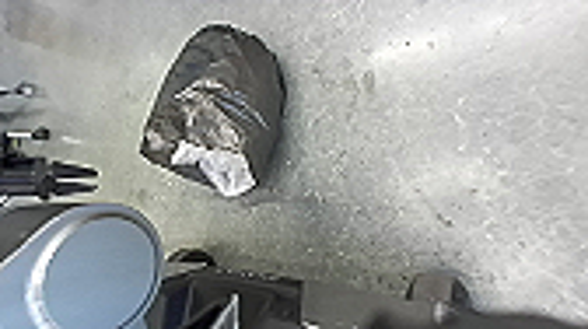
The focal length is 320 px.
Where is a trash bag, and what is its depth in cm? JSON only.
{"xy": [211, 134], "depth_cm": 57.9}
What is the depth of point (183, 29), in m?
0.972
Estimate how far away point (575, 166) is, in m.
0.443
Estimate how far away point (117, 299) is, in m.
0.306
